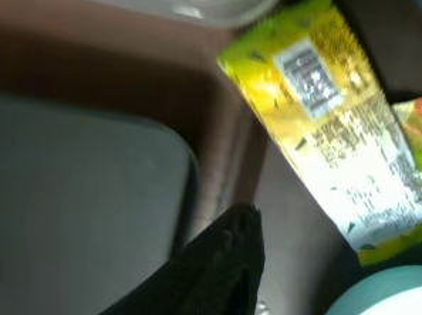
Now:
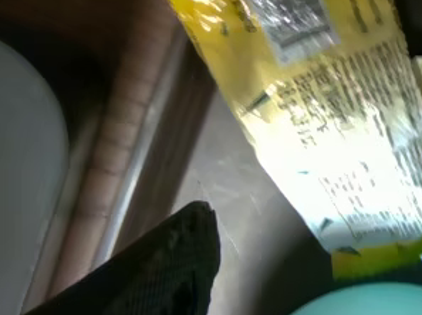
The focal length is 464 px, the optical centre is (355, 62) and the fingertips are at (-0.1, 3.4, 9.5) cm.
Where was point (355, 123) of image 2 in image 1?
[361, 149]
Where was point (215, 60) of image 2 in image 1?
[271, 123]
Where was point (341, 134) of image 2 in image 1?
[353, 158]
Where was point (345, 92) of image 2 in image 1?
[352, 131]
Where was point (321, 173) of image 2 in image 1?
[344, 187]
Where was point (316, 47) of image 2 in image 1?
[330, 106]
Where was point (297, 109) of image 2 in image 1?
[325, 146]
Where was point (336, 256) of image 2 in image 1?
[360, 252]
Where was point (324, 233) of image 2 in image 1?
[351, 235]
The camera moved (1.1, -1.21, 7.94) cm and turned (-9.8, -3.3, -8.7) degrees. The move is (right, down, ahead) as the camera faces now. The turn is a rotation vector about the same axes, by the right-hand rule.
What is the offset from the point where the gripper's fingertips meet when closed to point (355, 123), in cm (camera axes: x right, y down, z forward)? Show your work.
Same point in image 1: (361, 149)
Lens distortion: small
Without the rotation = (361, 149) rotated by (9.8, 3.3, 8.7) degrees = (380, 71)
Disparity in y = 71 − 123 = -52 px
Pixels from centre = 71 − 62 = 9 px
Depth = (focal length × move down − pixels from centre × move ahead) ÷ disparity = (464 × (-1.21) − 9 × 7.94) ÷ (-52) = (-561.44 − 71.46) ÷ (-52) = -632.9 ÷ (-52) = 12.2 cm
Right of the camera = (x − centre x) × depth ÷ focal length = (355 − 355) × 12.2 ÷ 464 = 0.0 cm
Down from the camera = (y − centre y) × depth ÷ focal length = (123 − 62) × 12.2 ÷ 464 = 1.6 cm
Offset = (right, down, depth) − fingertips = (0.0, 1.6, 12.2) − (-0.1, 3.4, 9.5) = (0.1, -1.8, 2.7) cm
Between the fingers? no
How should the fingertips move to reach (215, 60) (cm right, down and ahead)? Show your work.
Same point in image 1: (271, 123)
Lens distortion: small
Without the rotation = (271, 123) rotated by (9.8, 3.3, 8.7) degrees = (297, 32)
Disparity in x = 297 − 215 = 82 px
Pixels from centre = 297 − 355 = -58 px
Depth = (focal length × move right − pixels from centre × move ahead) ÷ disparity = (464 × 1.1 − (-58) × 7.94) ÷ 82 = (510.4 − (-460.52)) ÷ 82 = 970.92 ÷ 82 = 11.8 cm
Right of the camera = (x − centre x) × depth ÷ focal length = (215 − 355) × 11.8 ÷ 464 = -3.6 cm
Down from the camera = (y − centre y) × depth ÷ focal length = (60 − 62) × 11.8 ÷ 464 = -0.1 cm
Offset = (right, down, depth) − fingertips = (-3.6, -0.1, 11.8) − (-0.1, 3.4, 9.5) = (-3.5, -3.5, 2.3) cm
Between the fingers? no
